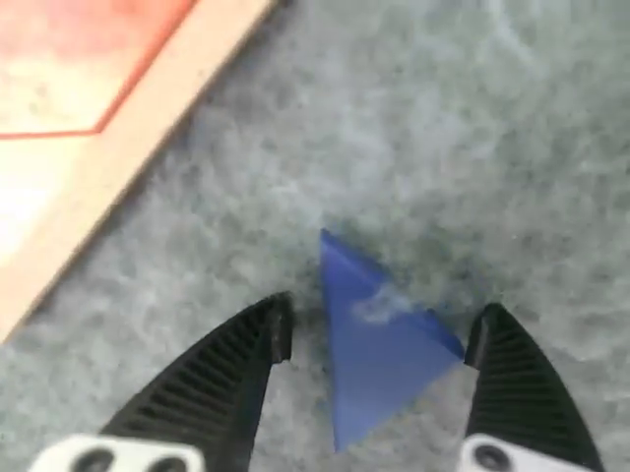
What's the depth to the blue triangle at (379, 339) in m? approximately 0.115 m
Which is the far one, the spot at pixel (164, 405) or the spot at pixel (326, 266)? the spot at pixel (326, 266)
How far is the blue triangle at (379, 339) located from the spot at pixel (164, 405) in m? approximately 0.054 m
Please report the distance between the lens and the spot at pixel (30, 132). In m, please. approximately 0.089 m
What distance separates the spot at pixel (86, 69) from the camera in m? approximately 0.083 m
